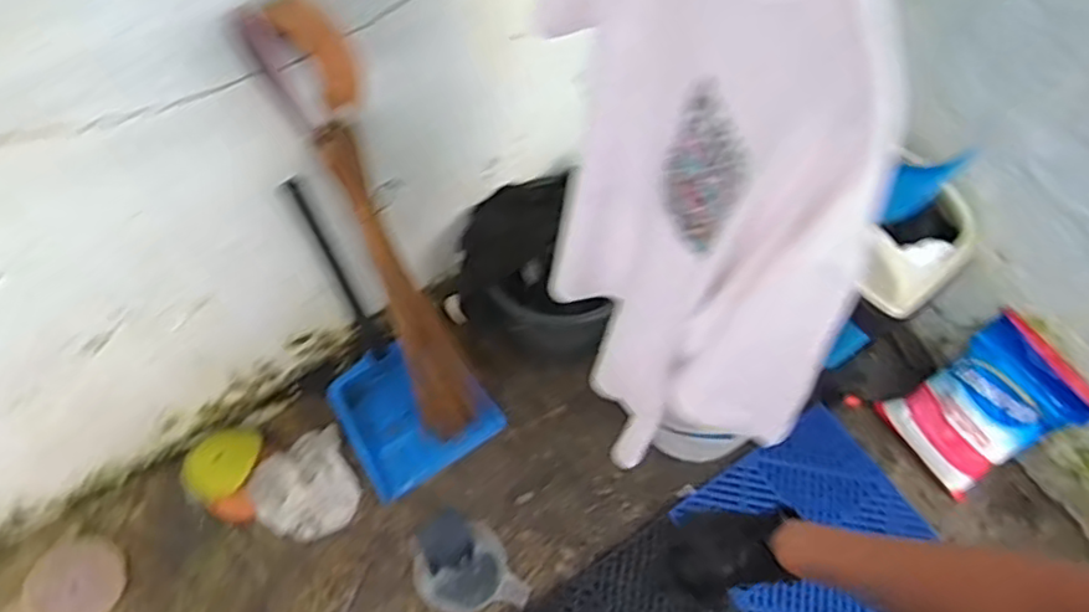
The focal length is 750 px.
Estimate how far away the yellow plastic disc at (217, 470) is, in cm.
138.4
